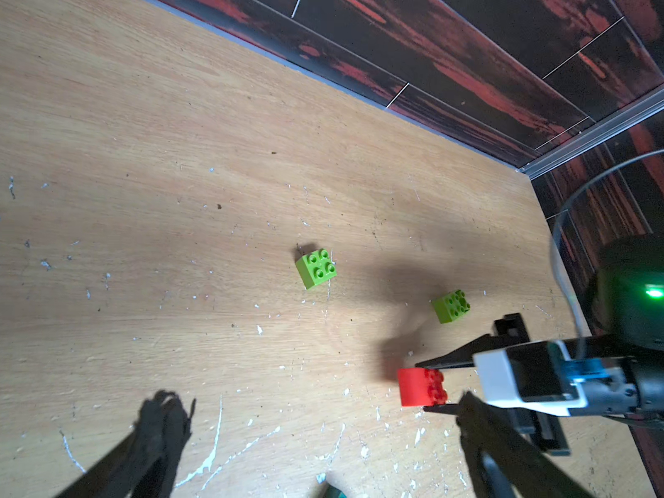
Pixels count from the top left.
The along-axis distance from the fingertips to the lime green lego brick at pixel 314,265 works out to 19.6 cm.
